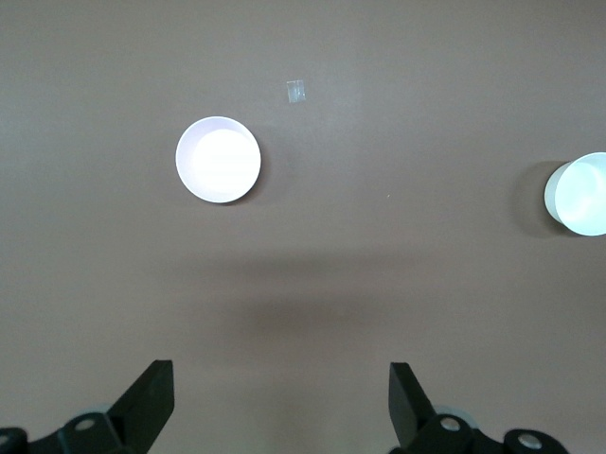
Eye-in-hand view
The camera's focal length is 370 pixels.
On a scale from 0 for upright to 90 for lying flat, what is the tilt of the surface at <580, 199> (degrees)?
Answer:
82
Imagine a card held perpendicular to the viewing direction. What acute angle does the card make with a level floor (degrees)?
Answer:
9
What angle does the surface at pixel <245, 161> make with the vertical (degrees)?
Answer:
85
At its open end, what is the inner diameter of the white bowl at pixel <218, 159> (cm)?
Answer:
11
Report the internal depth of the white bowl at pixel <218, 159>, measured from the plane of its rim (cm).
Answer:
2
